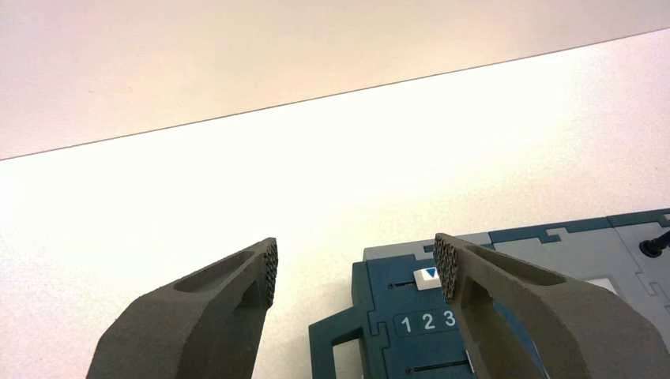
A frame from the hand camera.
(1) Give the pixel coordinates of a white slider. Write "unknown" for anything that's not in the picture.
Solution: 427,276
